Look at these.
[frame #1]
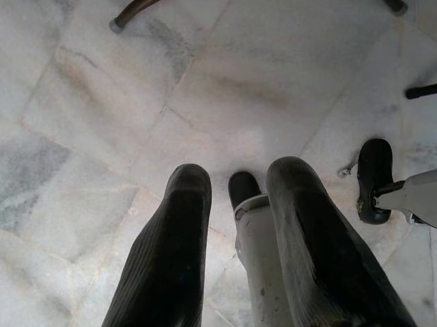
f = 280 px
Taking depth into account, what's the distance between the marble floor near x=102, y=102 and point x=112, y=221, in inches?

About 11.0 inches, straight-line.

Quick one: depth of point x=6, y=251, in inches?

That's 26.1 inches.

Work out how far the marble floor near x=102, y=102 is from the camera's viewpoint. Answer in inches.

The marble floor near x=102, y=102 sits about 24.9 inches away.

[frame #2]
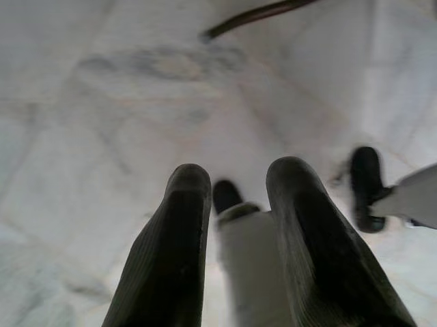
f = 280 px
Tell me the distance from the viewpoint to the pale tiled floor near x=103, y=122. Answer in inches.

Around 25.3 inches.

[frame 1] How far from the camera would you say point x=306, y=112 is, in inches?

Approximately 24.7 inches.

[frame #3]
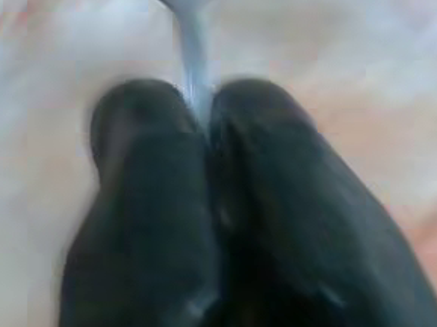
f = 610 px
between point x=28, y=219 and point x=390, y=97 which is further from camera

Point x=390, y=97, by depth.

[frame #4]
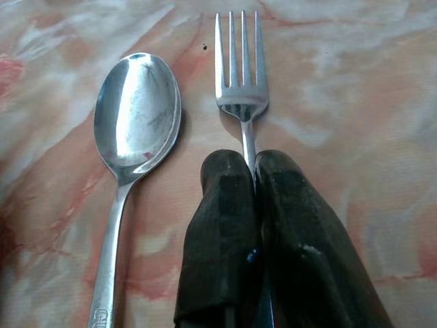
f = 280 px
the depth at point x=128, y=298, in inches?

It's 3.5 inches away.

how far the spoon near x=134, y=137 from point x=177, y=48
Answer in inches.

That's roughly 2.6 inches.

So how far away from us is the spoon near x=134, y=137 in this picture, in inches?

Somewhere near 4.7 inches.

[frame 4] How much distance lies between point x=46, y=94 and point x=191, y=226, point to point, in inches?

It comes to 5.4 inches.

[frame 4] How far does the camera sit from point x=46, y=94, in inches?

6.1 inches, roughly.

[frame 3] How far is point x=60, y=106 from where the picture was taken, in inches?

The depth is 9.4 inches.

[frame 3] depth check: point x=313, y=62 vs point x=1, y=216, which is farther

Looks like point x=313, y=62.

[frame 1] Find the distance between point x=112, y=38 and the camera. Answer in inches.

I'd say 24.5 inches.

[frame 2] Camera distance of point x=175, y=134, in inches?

About 24.8 inches.

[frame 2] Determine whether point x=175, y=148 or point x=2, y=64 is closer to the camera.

Closer: point x=175, y=148

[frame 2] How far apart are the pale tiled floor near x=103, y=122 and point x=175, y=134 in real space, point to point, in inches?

approx 6.8 inches

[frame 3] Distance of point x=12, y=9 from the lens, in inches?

That's 11.3 inches.

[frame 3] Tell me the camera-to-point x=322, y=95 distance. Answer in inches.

Roughly 12.2 inches.

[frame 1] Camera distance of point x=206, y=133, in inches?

Approximately 24.9 inches.

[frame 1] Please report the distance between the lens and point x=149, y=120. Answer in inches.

Approximately 24.9 inches.

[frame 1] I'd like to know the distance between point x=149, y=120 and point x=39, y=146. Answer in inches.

They're about 10.7 inches apart.

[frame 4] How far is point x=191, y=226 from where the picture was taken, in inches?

The camera is 2.6 inches from point x=191, y=226.

